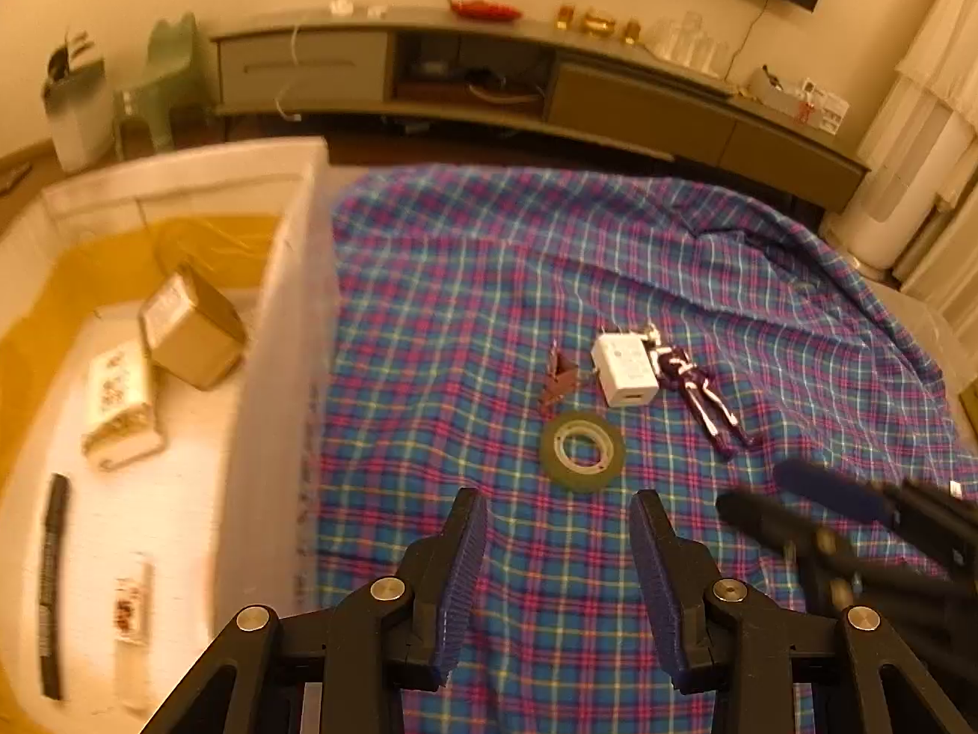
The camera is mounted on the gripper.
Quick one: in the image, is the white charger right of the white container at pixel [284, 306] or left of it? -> right
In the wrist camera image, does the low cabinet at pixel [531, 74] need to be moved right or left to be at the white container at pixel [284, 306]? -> left
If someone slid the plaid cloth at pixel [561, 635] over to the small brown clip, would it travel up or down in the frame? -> up
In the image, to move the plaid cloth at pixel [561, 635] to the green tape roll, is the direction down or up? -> up
